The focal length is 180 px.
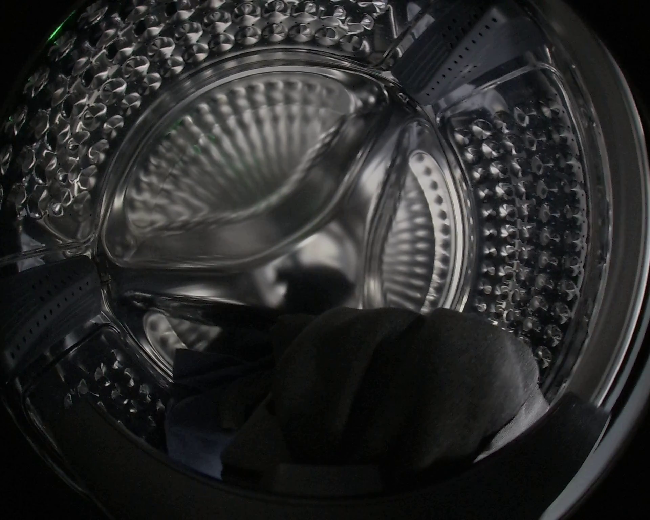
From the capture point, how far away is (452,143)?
184mm

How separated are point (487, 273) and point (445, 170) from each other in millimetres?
165

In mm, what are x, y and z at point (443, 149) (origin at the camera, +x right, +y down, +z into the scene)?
(166, -154, 193)

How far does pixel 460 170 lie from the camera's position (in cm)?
19.8

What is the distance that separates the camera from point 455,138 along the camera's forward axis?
0.585 feet

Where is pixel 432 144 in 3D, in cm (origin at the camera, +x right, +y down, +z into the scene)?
(14.7, -15.7, 19.0)

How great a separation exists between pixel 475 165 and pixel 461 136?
0.044 meters

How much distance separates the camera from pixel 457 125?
168mm

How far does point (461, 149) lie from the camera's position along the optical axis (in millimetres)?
182

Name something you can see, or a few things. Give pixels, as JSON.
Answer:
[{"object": "drum", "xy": [271, 170]}]

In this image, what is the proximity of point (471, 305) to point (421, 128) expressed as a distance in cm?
26.5

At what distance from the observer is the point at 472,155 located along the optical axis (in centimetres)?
17.5

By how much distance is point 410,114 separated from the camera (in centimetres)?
17.0

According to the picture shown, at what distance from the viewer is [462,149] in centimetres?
18.0
